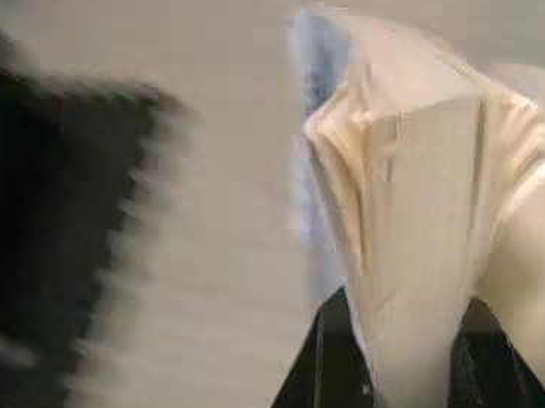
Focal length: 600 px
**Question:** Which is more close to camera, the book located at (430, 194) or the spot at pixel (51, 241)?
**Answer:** book located at (430, 194)

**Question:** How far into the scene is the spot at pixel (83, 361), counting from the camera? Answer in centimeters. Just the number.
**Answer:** 87.7

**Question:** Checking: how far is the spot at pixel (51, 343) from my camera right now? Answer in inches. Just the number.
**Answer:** 35.4

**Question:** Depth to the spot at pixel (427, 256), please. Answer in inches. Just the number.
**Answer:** 2.9

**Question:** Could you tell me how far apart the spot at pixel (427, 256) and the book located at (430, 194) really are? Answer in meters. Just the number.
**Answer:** 0.008

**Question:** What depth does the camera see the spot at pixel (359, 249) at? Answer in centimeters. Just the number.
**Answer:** 7.2

